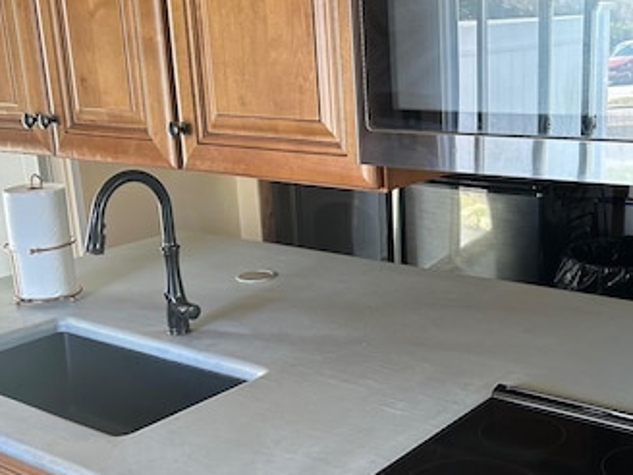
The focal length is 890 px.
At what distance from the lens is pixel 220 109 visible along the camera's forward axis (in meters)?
1.69

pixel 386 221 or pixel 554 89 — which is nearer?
pixel 554 89

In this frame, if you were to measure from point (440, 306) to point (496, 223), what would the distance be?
34.2 inches

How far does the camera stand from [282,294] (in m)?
2.07

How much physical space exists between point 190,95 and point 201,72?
0.06m

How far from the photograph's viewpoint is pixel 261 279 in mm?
2190

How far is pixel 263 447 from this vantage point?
1.34 meters

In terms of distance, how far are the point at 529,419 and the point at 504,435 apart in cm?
7

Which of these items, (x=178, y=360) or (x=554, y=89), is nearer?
(x=554, y=89)

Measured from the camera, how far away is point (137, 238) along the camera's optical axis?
3128 millimetres

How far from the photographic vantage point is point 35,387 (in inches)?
78.7

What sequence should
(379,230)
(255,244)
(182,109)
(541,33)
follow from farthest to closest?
(379,230) → (255,244) → (182,109) → (541,33)

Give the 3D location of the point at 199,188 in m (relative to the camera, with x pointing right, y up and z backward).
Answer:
(-0.42, 0.18, -3.32)

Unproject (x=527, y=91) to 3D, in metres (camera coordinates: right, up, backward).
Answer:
(0.28, 0.20, -1.18)

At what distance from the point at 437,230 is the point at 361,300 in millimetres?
949

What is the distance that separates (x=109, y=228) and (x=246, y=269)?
901mm

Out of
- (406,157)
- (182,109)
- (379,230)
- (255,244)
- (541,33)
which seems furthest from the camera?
(379,230)

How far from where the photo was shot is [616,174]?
43.9 inches

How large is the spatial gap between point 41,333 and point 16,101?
519mm

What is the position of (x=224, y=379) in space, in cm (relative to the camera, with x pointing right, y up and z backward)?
(-17, -27, -173)

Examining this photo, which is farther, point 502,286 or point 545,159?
point 502,286

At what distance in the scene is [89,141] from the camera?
1942 millimetres

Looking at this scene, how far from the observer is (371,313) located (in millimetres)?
1892
